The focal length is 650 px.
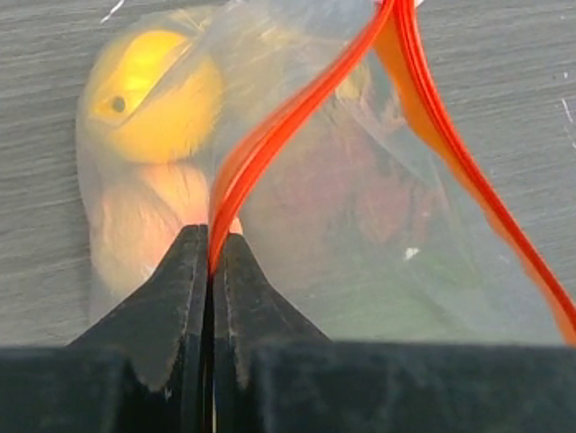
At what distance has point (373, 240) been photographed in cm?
41.5

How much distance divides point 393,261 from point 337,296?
0.042m

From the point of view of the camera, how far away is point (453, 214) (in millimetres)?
432

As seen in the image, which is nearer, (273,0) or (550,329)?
(273,0)

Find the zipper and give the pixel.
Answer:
(415, 91)

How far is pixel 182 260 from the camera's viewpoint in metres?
0.121

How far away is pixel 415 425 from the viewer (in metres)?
0.034

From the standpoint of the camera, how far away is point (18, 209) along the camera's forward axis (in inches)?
14.27

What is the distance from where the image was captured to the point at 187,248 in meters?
0.130

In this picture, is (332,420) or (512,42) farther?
(512,42)

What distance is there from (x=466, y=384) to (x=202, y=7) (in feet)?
1.291

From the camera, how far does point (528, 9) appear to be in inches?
18.07

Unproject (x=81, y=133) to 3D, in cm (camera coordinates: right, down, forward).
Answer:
(-12.2, -4.9, 37.0)

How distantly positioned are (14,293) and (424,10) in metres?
0.318

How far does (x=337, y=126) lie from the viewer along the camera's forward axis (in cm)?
41.5

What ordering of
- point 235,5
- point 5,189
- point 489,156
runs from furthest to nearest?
point 489,156 > point 235,5 > point 5,189

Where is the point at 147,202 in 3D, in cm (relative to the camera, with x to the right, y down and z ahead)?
(-7.6, -0.8, 34.5)

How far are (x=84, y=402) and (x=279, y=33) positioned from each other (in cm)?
39.2
